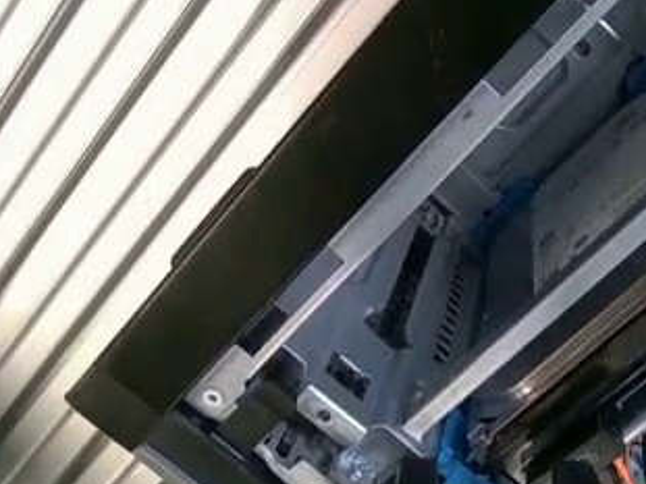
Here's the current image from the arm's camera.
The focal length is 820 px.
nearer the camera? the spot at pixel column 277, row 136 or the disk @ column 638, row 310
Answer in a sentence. Depth-wise, of the spot at pixel column 277, row 136 and the disk @ column 638, row 310, the nearer is the disk @ column 638, row 310.
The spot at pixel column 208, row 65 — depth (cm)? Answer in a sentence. From where the picture was taken, the spot at pixel column 208, row 65 is about 34.0 cm away.
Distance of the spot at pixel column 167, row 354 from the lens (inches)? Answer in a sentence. The spot at pixel column 167, row 354 has a depth from the camera of 7.0 in.
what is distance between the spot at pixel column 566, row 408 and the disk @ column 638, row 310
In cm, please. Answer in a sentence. From the spot at pixel column 566, row 408 to the disk @ column 638, row 310 it is 2.9 cm.
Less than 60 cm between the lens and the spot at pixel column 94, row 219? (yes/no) yes
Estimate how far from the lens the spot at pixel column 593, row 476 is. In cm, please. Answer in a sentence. In camera coordinates, the spot at pixel column 593, row 476 has a depth of 14.1 cm.
